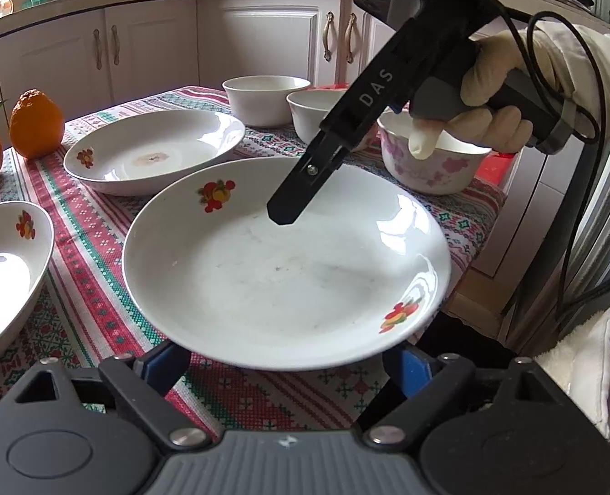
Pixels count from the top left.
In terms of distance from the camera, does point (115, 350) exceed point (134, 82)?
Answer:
no
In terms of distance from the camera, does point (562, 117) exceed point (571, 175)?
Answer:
no
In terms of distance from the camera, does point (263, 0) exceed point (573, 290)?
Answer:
yes
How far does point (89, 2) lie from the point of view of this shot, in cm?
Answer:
about 66.2 centimetres
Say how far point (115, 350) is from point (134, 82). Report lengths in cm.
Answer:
about 115.2 centimetres
